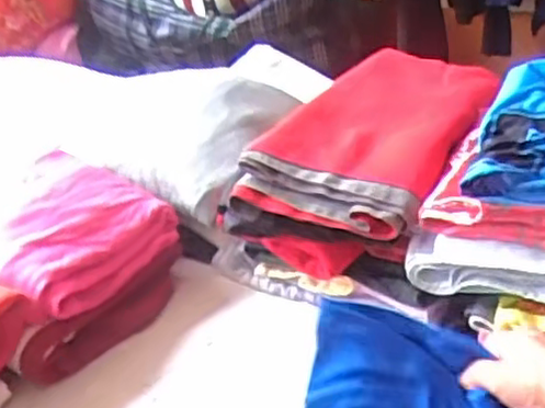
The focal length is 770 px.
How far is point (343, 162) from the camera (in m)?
0.792
